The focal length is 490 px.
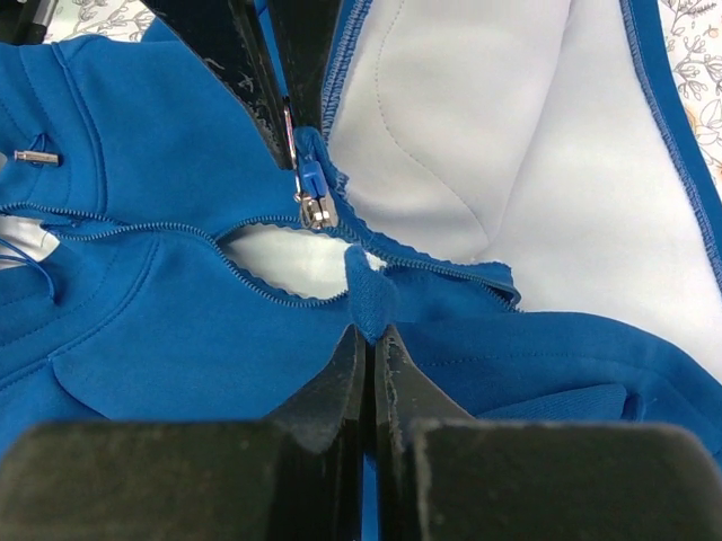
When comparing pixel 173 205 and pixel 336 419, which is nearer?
pixel 336 419

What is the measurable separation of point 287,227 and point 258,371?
89 millimetres

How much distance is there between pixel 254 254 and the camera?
318mm

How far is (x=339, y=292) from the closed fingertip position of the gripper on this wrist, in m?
0.164

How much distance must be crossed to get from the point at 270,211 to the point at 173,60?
107 mm

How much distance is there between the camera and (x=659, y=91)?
1.123 feet

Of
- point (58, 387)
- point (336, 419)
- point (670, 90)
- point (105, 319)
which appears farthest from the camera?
point (670, 90)

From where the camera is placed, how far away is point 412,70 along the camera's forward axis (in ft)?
0.757

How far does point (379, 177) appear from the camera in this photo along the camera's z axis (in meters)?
0.215

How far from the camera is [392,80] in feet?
0.736

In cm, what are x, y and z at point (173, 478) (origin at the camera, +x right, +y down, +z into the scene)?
(-1.2, 1.4, 3.2)

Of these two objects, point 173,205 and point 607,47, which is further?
point 607,47

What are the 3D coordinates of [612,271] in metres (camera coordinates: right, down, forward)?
(0.163, 0.000, 0.312)

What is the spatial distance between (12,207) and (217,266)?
0.128m

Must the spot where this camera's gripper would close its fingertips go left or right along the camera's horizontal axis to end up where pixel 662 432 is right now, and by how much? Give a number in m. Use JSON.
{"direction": "right", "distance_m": 0.018}

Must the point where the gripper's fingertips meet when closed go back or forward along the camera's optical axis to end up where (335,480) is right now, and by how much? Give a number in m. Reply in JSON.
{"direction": "back", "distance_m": 0.100}

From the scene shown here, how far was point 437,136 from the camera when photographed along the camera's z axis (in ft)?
0.771

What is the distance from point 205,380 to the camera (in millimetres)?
273

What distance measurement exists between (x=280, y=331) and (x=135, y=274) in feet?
0.309

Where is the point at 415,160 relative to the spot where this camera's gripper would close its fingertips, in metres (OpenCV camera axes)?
(0.023, -0.071, 0.079)

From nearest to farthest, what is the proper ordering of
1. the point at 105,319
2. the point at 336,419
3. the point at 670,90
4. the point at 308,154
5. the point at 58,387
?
the point at 336,419
the point at 308,154
the point at 58,387
the point at 105,319
the point at 670,90

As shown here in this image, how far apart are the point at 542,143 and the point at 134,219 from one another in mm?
276

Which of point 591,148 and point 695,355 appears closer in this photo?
point 695,355

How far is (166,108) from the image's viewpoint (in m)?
0.307

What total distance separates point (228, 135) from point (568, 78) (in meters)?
0.242

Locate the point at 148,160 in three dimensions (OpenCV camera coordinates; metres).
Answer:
(-0.136, -0.070, 0.315)

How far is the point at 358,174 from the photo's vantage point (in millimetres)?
209
